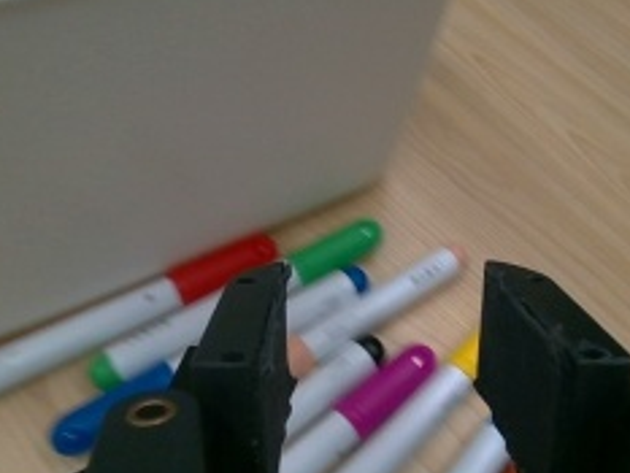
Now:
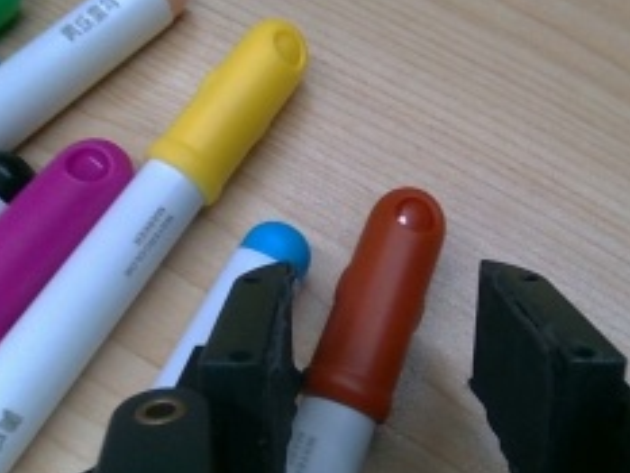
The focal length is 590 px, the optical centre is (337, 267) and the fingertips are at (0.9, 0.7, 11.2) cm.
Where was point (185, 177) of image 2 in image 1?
[467, 378]
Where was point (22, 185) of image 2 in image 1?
[381, 356]
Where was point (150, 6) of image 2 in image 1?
[452, 271]
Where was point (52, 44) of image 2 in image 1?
[404, 284]
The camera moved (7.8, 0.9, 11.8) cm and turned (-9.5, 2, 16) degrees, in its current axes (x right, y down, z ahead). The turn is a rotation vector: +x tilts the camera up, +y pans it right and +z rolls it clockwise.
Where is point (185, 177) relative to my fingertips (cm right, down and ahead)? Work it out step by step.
Same point in image 1: (467, 378)
Lens distortion: small
Corrected for the turn = (467, 378) rotated by (9.5, -2, -16) degrees = (456, 243)
Disparity in x = 456 - 185 = 271 px
Pixels from centre = 456 - 337 = 119 px
Depth = (focal length × move right - pixels from centre × move ahead) / disparity = (590 × 7.8 - 119 × 11.8) / 271 = (4602 - 1404.2) / 271 = 3197.8 / 271 = 11.8 cm
Right of the camera = (x - centre x) × depth / focal length = (185 - 337) × 11.8 / 590 = -3.0 cm
Down from the camera = (y - centre y) × depth / focal length = (177 - 267) × 11.8 / 590 = -1.8 cm
Offset = (right, down, depth) - fingertips = (-3.0, -1.8, 11.8) - (0.9, 0.7, 11.2) = (-3.9, -2.5, 0.6) cm
Between the fingers? no
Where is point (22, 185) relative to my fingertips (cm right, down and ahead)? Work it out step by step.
Same point in image 1: (381, 356)
Lens distortion: small
Corrected for the turn = (381, 356) rotated by (9.5, -2, -16) degrees = (369, 246)
Disparity in x = 369 - 22 = 347 px
Pixels from centre = 369 - 337 = 32 px
Depth = (focal length × move right - pixels from centre × move ahead) / disparity = (590 × 7.8 - 32 × 11.8) / 347 = (4602 - 377.6) / 347 = 4224.4 / 347 = 12.2 cm
Right of the camera = (x - centre x) × depth / focal length = (22 - 337) × 12.2 / 590 = -6.5 cm
Down from the camera = (y - centre y) × depth / focal length = (185 - 267) × 12.2 / 590 = -1.7 cm
Offset = (right, down, depth) - fingertips = (-6.5, -1.7, 12.2) - (0.9, 0.7, 11.2) = (-7.4, -2.4, 1.0) cm
Between the fingers? no
